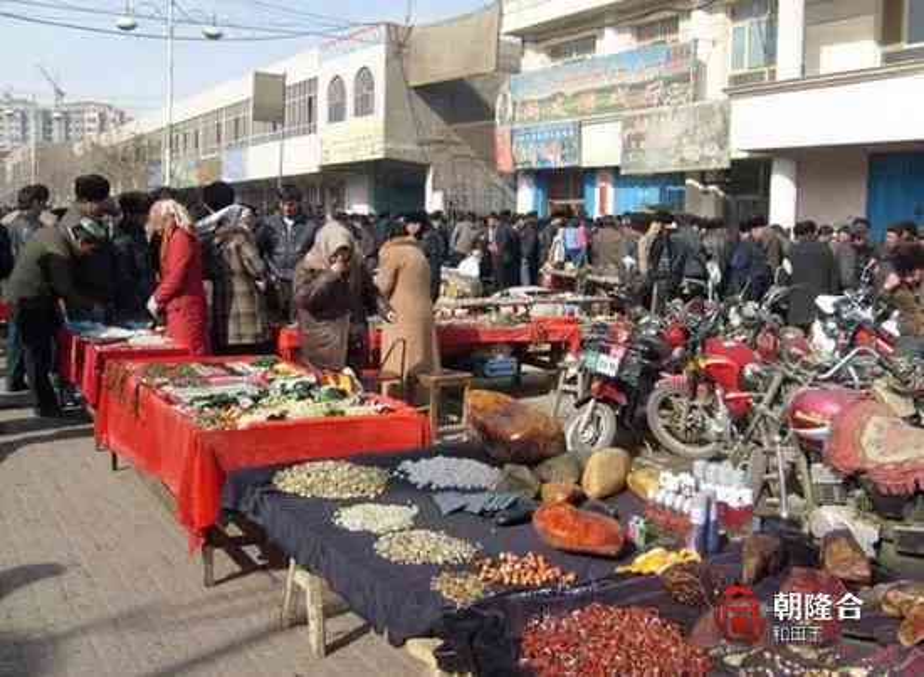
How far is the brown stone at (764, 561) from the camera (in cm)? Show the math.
Endpoints: (756, 532), (756, 582)
Actual size ≈ 18.2 cm
Size in pixels = 582 - 532 = 50 px
Focal length ≈ 1010 px
Depth = focal length · actual size / size in pixels = 1010 · 18.2 / 50 = 367.6 cm
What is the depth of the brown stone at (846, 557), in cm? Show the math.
Endpoints: (846, 529), (846, 582)
Actual size ≈ 19.1 cm
Size in pixels = 582 - 529 = 53 px
Depth = focal length · actual size / size in pixels = 1010 · 19.1 / 53 = 364.0 cm
